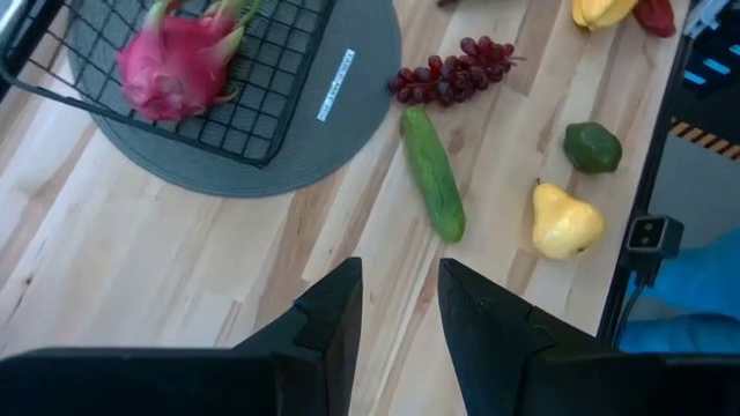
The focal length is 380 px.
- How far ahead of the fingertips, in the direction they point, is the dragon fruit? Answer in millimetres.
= 265
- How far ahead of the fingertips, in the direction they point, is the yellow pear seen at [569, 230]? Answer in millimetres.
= 270
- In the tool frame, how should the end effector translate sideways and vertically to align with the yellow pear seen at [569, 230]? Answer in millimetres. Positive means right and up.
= [+198, -99]
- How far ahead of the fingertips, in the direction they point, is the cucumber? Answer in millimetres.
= 318
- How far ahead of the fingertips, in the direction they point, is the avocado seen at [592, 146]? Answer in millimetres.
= 341
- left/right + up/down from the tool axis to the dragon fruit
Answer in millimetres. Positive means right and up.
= [-188, +73]
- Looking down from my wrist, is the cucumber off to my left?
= No
